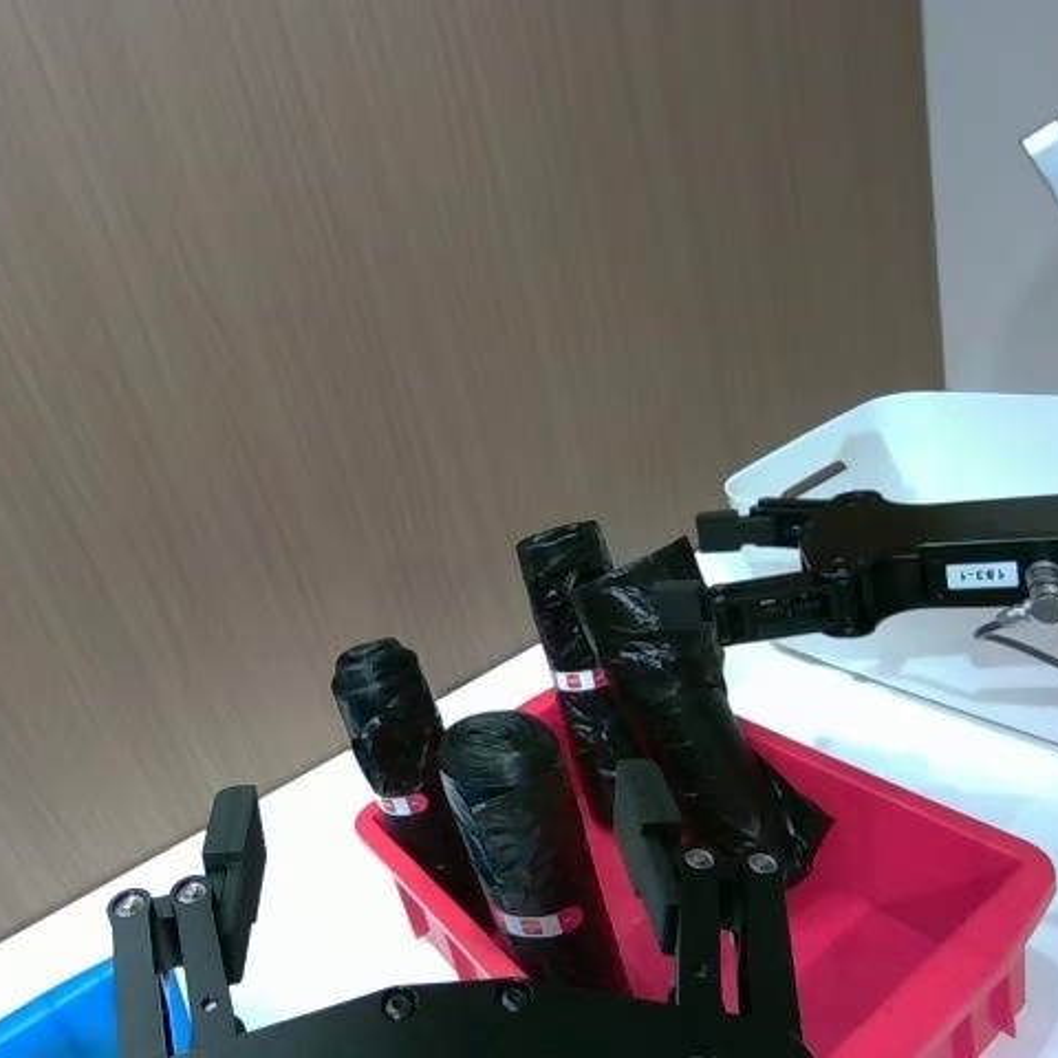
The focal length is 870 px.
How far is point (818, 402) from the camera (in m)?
0.778
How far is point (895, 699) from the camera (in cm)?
50.2
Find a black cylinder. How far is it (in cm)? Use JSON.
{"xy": [567, 556], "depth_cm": 42.6}
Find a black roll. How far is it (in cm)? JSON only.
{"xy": [503, 776], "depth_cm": 28.9}
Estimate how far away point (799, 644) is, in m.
0.559
